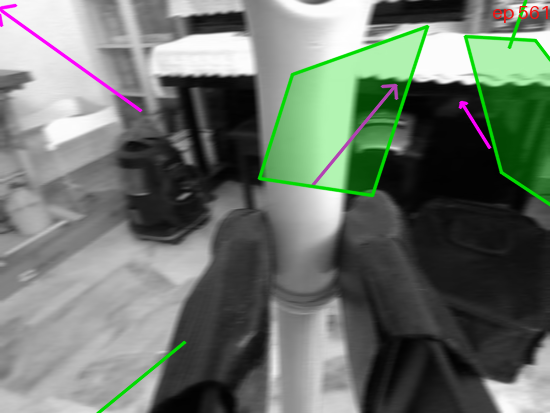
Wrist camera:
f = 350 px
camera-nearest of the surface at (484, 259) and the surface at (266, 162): the surface at (266, 162)
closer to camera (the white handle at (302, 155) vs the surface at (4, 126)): the white handle at (302, 155)
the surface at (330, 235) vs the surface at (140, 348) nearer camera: the surface at (330, 235)
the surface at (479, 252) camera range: 960 millimeters
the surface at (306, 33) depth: 63 millimeters
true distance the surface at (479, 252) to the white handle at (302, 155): 1047 millimeters
